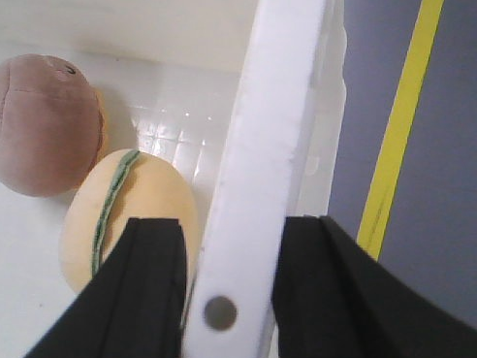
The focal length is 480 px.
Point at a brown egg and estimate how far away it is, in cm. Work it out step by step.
Location: (38, 114)
Opposite edges: (21, 55), (56, 193)
Apparent span = √((56 - 21)² + (193 - 55)²) = 142 px
Real span ≈ 9.2 cm
Distance from the camera = focal length · real span / apparent span = 480 · 9.2 / 142 = 31.1 cm
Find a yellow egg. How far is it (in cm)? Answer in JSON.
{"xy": [154, 191], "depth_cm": 27.1}
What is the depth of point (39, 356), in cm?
6.9
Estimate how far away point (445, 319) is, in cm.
7.3
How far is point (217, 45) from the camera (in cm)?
33.1
